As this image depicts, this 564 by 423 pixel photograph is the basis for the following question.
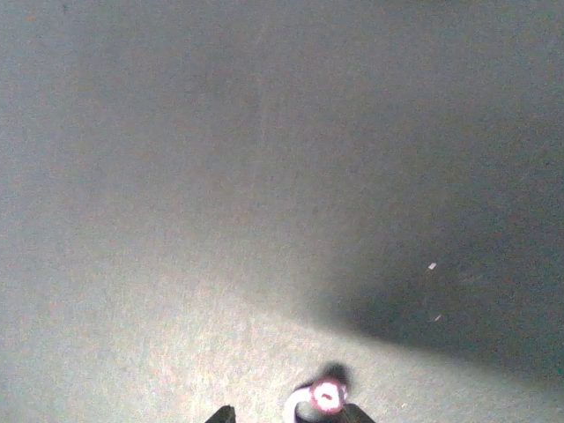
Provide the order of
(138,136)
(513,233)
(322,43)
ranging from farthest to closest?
(138,136) → (322,43) → (513,233)

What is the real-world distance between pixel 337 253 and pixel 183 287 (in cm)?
7.0

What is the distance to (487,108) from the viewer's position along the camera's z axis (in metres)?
0.136

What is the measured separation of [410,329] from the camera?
0.455 ft

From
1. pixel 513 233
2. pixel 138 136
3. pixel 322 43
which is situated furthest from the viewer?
pixel 138 136

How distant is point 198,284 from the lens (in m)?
0.166

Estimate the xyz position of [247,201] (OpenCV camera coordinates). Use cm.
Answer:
(-1.5, -0.4, 16.2)

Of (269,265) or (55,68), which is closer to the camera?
(269,265)

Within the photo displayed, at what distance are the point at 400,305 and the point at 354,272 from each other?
20 mm

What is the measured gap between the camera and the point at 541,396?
125 mm

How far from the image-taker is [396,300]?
14.1 cm

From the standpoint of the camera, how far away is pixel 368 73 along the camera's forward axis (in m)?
0.150

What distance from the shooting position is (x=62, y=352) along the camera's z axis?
186 mm

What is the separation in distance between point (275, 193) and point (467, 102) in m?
0.080

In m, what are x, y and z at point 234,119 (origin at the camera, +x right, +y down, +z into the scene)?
(-0.021, -0.040, 0.167)

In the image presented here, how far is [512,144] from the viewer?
0.436 ft

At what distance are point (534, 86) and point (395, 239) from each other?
7.1cm

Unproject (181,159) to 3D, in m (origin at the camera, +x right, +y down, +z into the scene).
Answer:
(-0.045, -0.023, 0.173)

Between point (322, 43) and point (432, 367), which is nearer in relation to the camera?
point (432, 367)

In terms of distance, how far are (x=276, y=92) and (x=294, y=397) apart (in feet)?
0.409

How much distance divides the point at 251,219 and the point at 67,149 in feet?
0.358

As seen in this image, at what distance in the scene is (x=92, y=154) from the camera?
0.189 meters

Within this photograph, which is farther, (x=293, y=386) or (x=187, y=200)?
(x=187, y=200)
